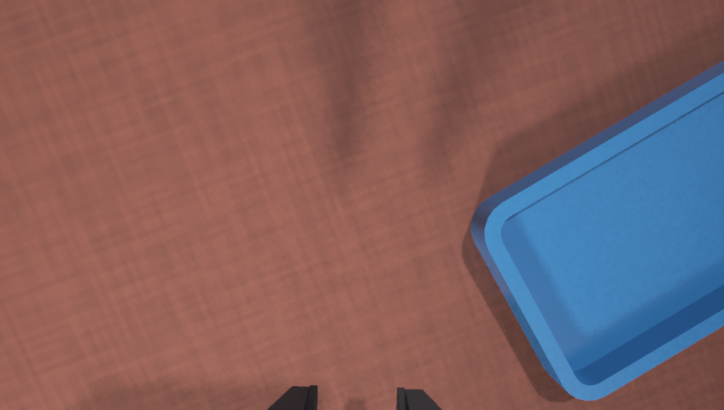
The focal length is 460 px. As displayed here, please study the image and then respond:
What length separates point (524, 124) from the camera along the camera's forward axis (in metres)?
0.135

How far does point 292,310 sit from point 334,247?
0.022 metres

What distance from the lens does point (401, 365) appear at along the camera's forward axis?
0.139m

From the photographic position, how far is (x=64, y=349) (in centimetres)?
13.1

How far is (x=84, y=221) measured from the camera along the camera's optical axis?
0.128m

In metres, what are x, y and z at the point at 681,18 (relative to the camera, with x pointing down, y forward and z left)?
(-0.054, 0.135, -0.093)

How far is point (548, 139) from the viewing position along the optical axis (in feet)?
0.445

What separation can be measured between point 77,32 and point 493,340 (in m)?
0.146

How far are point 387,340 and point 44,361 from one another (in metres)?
0.097

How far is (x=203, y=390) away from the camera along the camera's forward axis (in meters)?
0.135

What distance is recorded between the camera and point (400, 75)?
13.1cm

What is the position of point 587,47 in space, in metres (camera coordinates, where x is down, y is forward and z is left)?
(-0.046, 0.134, -0.065)

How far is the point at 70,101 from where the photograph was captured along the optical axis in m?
0.125

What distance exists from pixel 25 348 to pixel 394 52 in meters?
0.133

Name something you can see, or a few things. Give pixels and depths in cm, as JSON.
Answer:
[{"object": "tray", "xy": [617, 243], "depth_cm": 13.7}]
